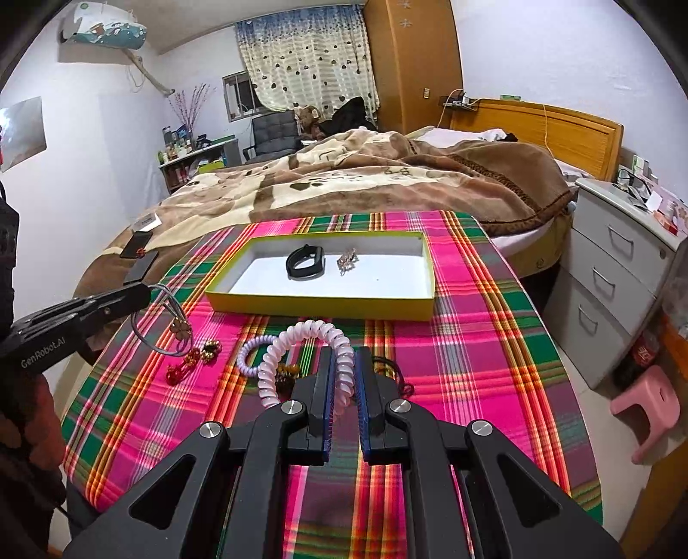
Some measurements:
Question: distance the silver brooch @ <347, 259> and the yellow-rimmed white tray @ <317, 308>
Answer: The distance is about 116 mm.

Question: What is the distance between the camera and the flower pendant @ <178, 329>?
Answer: Somewhere near 169 mm.

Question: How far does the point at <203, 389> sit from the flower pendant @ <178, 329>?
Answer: Just about 100 mm.

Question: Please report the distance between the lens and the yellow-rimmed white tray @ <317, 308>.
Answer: About 290 mm.

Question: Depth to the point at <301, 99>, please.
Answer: Somewhere near 2147 mm.

